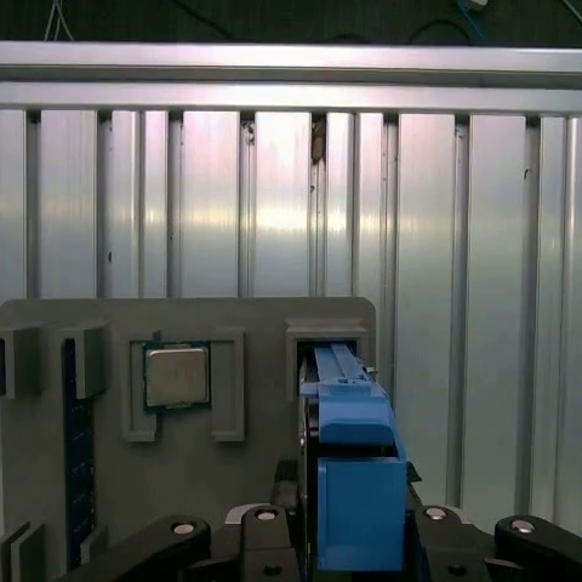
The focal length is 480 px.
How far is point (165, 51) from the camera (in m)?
0.265
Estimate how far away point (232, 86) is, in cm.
26.8
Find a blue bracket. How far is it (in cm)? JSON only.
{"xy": [363, 490], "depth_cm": 11.4}
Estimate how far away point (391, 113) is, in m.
0.269
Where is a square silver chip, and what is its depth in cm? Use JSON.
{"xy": [176, 369], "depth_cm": 25.3}
